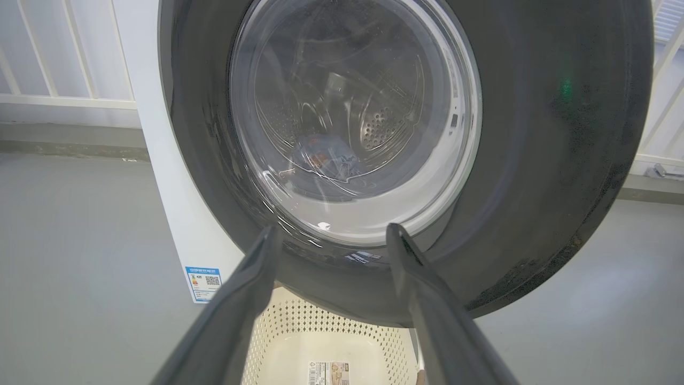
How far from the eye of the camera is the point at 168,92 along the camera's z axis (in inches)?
12.86

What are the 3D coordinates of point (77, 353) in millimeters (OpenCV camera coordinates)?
(-495, 314, 453)

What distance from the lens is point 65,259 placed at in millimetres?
634

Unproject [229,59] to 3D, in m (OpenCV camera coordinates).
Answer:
(-0.146, -0.168, 0.335)

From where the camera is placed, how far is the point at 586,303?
675 mm

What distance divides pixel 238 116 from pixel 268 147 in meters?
0.06

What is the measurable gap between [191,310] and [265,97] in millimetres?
494

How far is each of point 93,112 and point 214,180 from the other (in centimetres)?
114.3

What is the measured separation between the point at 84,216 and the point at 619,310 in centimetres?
157.7

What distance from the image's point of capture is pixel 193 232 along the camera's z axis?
464 millimetres

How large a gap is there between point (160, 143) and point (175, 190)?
0.265 ft

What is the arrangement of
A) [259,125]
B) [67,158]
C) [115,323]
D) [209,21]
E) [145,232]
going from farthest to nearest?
[67,158] > [145,232] > [115,323] > [259,125] > [209,21]

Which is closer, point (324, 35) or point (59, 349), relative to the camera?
point (324, 35)

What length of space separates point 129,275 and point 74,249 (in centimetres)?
20.6

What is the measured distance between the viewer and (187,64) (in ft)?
1.03

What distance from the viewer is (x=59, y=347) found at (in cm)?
45.6

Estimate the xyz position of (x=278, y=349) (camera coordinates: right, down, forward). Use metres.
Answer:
(-0.123, 0.324, 0.508)

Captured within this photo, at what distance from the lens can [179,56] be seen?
30.8cm

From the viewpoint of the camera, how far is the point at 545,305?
2.168 feet

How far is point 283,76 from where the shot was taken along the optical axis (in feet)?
1.23

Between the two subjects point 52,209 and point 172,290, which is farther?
point 52,209

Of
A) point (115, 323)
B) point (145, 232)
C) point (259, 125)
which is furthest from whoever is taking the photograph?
point (145, 232)

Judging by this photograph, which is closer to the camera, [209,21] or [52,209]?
[209,21]
